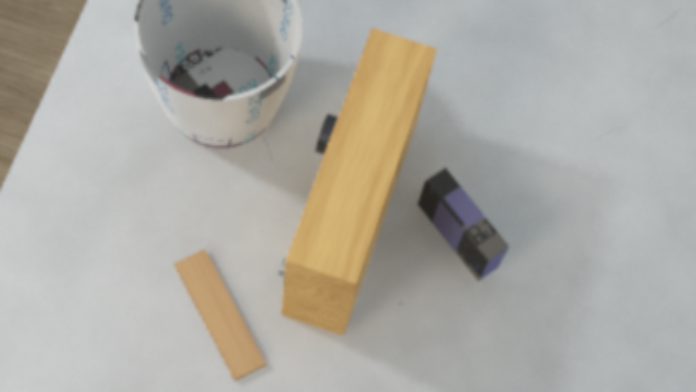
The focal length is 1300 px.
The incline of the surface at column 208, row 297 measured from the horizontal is 0°.
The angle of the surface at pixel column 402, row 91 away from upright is 90°.
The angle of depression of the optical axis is 67°.
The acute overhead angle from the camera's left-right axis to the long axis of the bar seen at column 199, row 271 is 62°.
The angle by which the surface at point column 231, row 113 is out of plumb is 5°.
